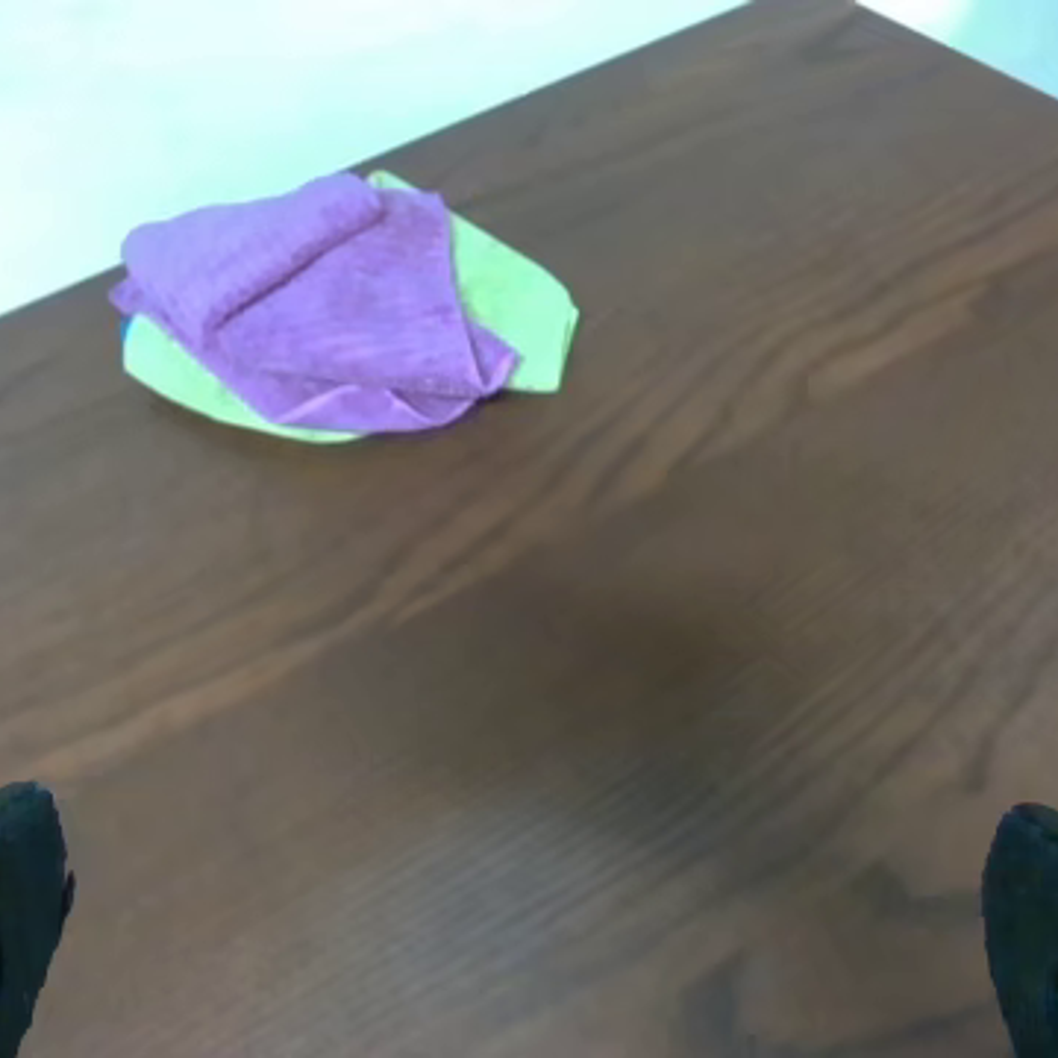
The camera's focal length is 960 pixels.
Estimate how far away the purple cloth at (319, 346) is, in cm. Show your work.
Real span: about 12.4 cm
Opposite edges: (281, 197), (341, 431)
Span in the image = sqrt((341 - 281)^2 + (431 - 197)^2) = 242 px
Distance = focal length * real span / span in the image = 960 * 12.4 / 242 = 49.2 cm
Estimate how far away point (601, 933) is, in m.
0.321
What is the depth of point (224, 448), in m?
0.490
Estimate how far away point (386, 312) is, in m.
0.451
